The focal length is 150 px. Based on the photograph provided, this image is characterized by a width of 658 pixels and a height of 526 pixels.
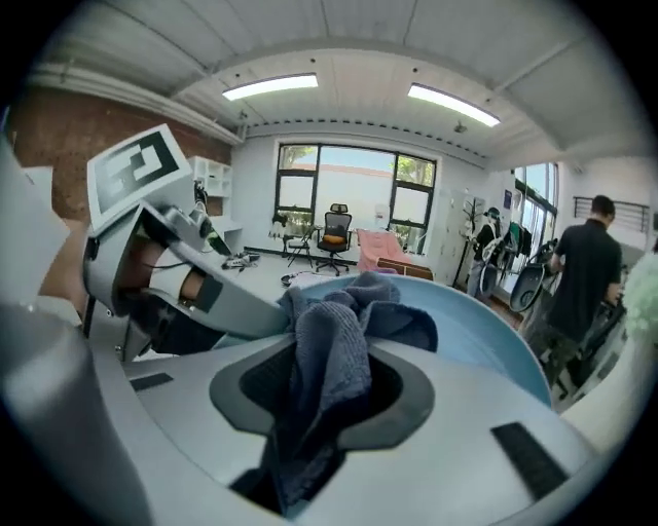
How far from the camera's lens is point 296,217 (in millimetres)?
3363

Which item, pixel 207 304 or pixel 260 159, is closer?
pixel 207 304

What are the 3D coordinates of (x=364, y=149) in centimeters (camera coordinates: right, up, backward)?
(80.6, 228.8, -282.1)

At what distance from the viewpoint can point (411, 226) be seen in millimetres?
3085

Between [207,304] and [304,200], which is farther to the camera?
[304,200]

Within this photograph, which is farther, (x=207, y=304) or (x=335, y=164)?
(x=335, y=164)

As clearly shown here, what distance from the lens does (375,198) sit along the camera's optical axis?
119.55 inches

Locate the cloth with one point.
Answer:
(326, 355)

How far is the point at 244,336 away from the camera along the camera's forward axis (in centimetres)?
8.6

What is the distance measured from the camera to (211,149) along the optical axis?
231.1 cm

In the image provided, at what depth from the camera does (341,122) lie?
2479mm

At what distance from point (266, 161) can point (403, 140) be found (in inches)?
111.54

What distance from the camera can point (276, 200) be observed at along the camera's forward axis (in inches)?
129.37

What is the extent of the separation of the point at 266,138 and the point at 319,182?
1560 millimetres

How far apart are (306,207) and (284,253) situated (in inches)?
44.21

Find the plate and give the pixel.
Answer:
[483, 334]

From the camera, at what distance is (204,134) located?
198.3 centimetres

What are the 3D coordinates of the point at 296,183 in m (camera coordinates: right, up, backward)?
(-0.643, 1.649, -3.185)

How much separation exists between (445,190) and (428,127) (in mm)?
1217
